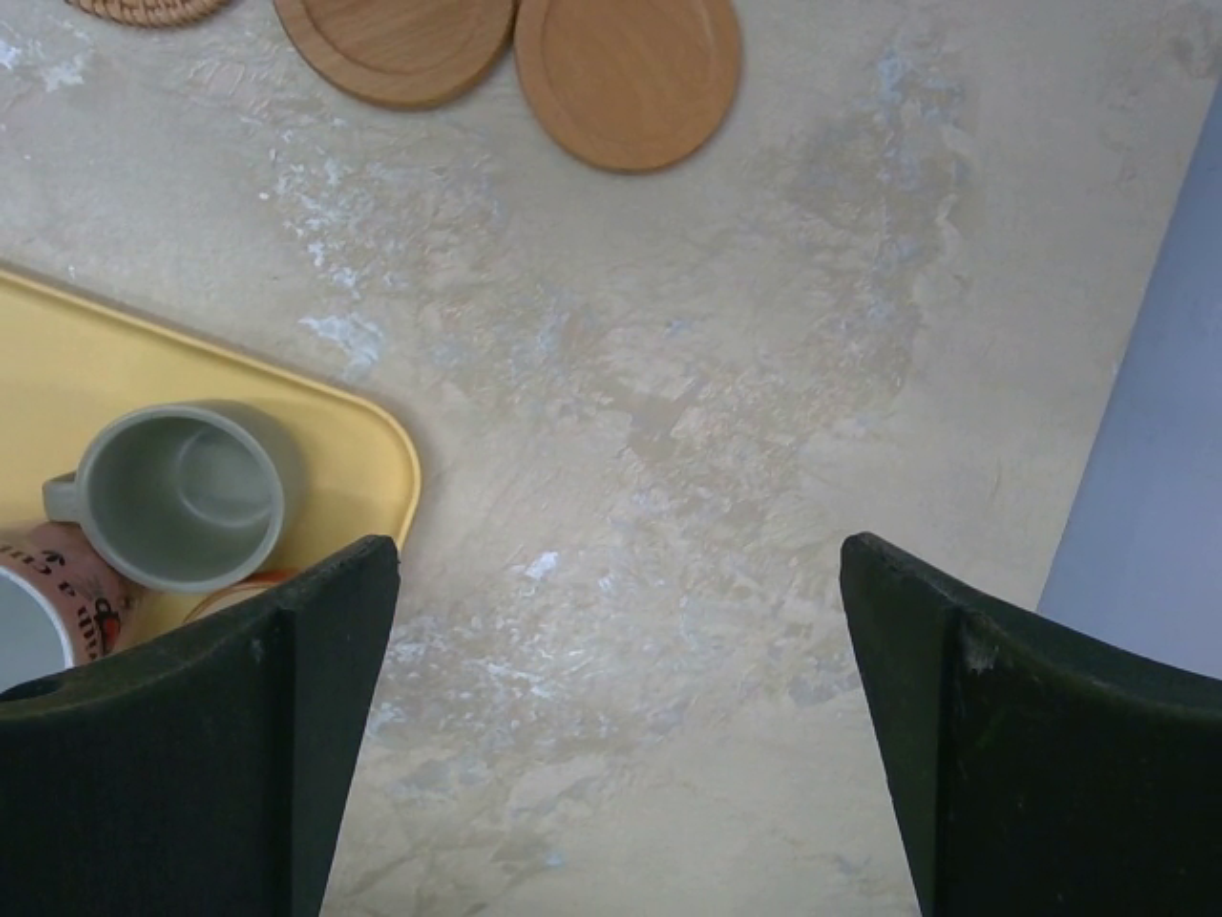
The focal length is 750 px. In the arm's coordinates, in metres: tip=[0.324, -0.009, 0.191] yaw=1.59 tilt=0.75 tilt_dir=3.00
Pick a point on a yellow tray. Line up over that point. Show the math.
Yellow tray: pixel (83, 362)
Spot straight below the gripper: (562, 442)
Offset right in the image ≈ -0.186 m
Offset up in the image ≈ 0.037 m
Image right, in the arm's axes = (cos(yaw), sin(yaw)) = (cos(1.59), sin(1.59)) = (-0.019, 1.000)
Image up, in the arm's axes = (-sin(yaw), cos(yaw)) = (-1.000, -0.019)
Move = offset right * image right + offset up * image up = -0.186 * (-0.019, 1.000) + 0.037 * (-1.000, -0.019) = (-0.033, -0.187) m
Goal = tip + move = (0.324, -0.009) + (-0.033, -0.187) = (0.291, -0.196) m
Length of the move = sqrt((-0.033)^2 + (-0.187)^2) = 0.190 m
Lined up to begin with (within 0.02 m)? 0.190 >= 0.02, so no
